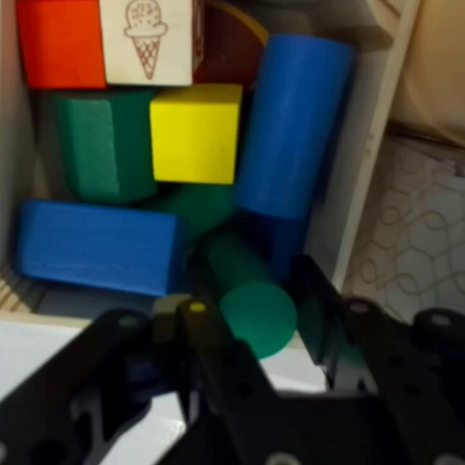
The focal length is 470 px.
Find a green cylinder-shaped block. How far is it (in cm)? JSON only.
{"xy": [103, 118], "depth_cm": 15.7}
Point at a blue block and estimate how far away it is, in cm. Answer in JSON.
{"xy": [94, 246], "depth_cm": 16.0}
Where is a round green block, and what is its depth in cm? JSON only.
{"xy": [200, 202], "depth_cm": 17.9}
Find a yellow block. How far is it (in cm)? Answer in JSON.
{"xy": [194, 112], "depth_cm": 15.6}
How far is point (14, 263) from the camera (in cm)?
16.4
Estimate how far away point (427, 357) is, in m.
0.116
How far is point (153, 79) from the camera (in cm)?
15.2
